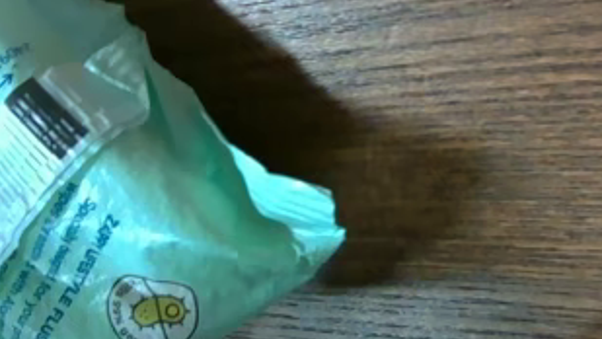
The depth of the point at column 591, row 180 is 79 mm.
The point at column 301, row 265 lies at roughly 79 mm from the camera.
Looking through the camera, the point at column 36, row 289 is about 87 mm away.
